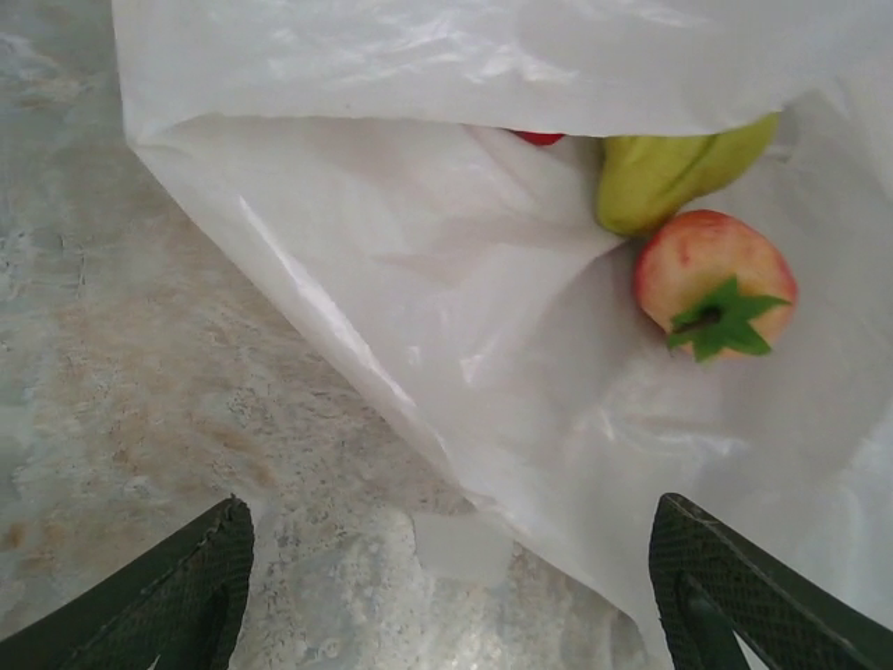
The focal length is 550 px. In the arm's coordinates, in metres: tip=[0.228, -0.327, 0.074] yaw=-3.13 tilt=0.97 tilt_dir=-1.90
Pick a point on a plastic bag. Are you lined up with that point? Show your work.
Plastic bag: pixel (489, 348)
Spot straight below the gripper: (345, 543)
Offset right in the picture: about 0.046 m
Offset up in the picture: about 0.065 m
Picture right, in the arm's axes = (cos(yaw), sin(yaw)) = (cos(-3.13), sin(-3.13)) = (-1.000, -0.012)
Picture up, in the arm's axes = (-sin(yaw), cos(yaw)) = (0.012, -1.000)
Move = offset right * picture right + offset up * picture up = 0.046 * (-1.000, -0.012) + 0.065 * (0.012, -1.000) = (-0.045, -0.066) m
New position = tip + move = (0.228, -0.327) + (-0.045, -0.066) = (0.183, -0.393) m
Distance to move = sqrt((-0.045)^2 + (-0.066)^2) = 0.080 m
Lined up (within 0.02 m)? 0.080 >= 0.02, so no
